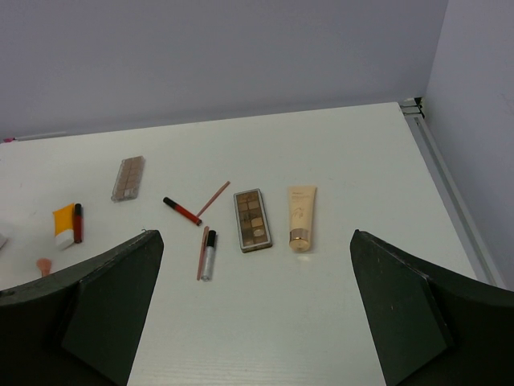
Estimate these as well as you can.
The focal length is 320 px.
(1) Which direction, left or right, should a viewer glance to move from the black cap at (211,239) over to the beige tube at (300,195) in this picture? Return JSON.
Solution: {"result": "right"}
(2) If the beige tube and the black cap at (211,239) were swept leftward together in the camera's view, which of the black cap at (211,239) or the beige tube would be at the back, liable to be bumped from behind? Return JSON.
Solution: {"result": "the beige tube"}
